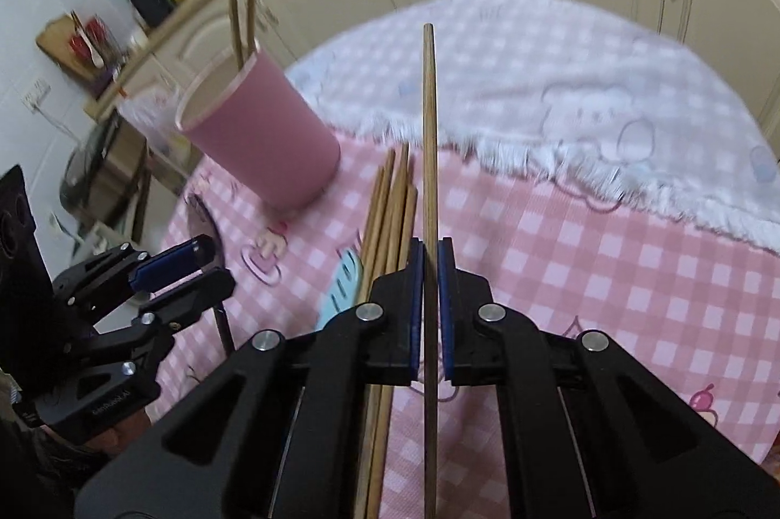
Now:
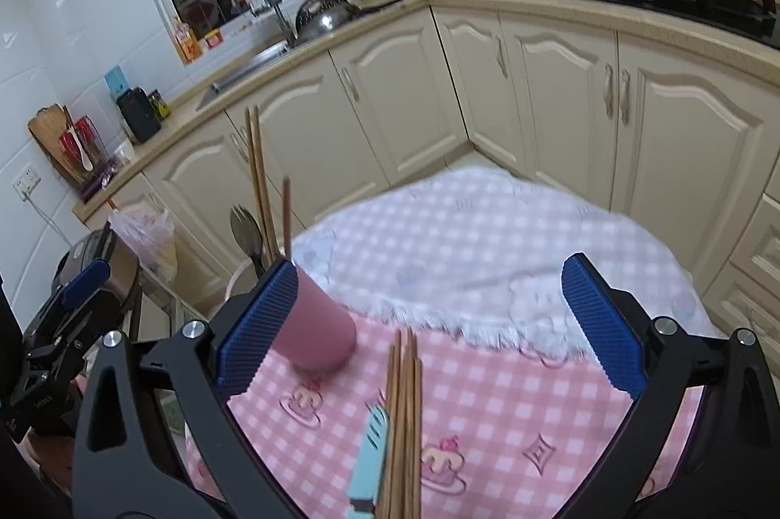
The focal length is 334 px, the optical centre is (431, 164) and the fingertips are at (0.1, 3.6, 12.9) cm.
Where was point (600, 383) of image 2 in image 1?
[666, 246]
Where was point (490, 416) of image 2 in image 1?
[506, 279]
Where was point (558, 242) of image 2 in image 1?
[606, 57]
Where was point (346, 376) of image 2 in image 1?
[319, 213]
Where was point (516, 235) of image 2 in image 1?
[553, 45]
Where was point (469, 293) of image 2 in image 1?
[489, 104]
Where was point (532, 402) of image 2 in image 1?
[569, 263]
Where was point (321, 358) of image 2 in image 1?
[294, 191]
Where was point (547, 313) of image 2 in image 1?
[594, 136]
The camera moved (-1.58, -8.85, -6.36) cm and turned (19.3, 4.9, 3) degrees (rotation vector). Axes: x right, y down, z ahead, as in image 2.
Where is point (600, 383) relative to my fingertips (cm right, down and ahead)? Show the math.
In image 1: (666, 246)
Lens distortion: too large to triangulate
Depth ≈ 19.6 cm
Right of the camera ≈ 13.4 cm
Down from the camera ≈ 17.4 cm
From the fingertips = (right, down, depth) - fingertips = (13.4, 17.4, 19.6) - (0.1, 3.6, 12.9) = (13.3, 13.8, 6.7) cm
Would the fingertips close on that exact spot? no
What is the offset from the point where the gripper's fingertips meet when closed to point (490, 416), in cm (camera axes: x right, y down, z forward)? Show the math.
In image 1: (506, 279)
Lens distortion: too large to triangulate
Depth ≈ 20.5 cm
Right of the camera ≈ 4.7 cm
Down from the camera ≈ 20.0 cm
From the fingertips = (right, down, depth) - fingertips = (4.7, 20.0, 20.5) - (0.1, 3.6, 12.9) = (4.6, 16.4, 7.6) cm
Would the fingertips close on that exact spot? no
